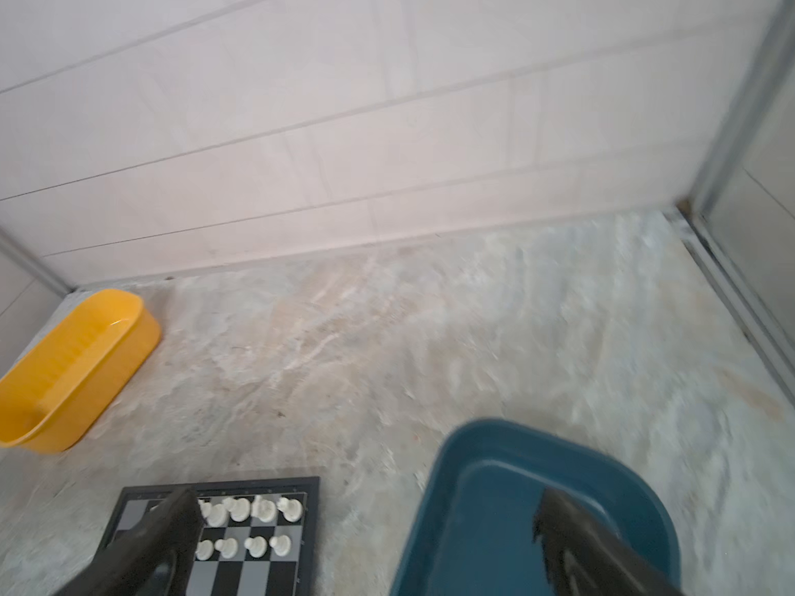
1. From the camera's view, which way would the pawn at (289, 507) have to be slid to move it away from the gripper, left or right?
left
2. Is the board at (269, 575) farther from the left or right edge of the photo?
right
